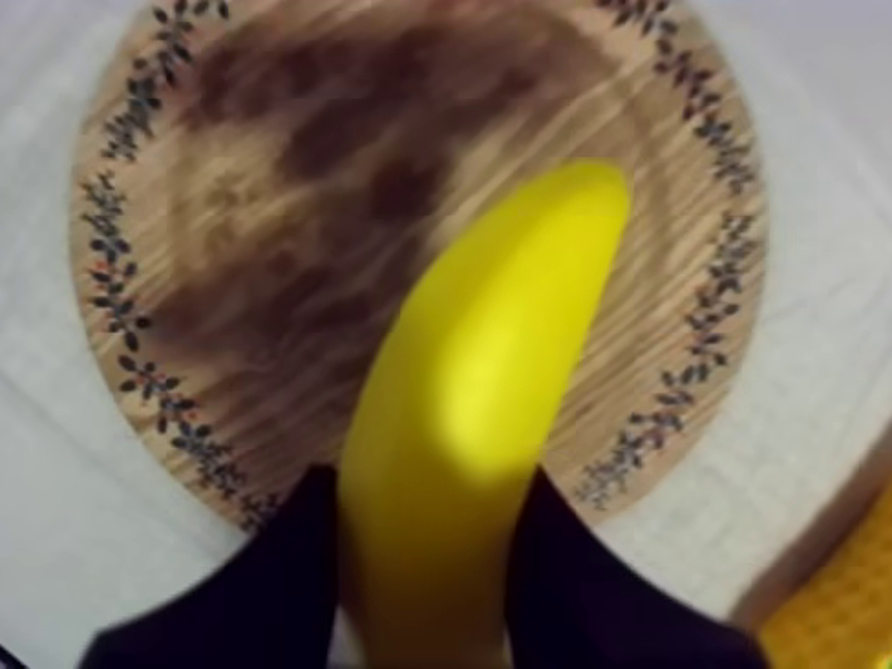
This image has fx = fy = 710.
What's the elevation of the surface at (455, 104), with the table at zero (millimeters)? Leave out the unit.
0
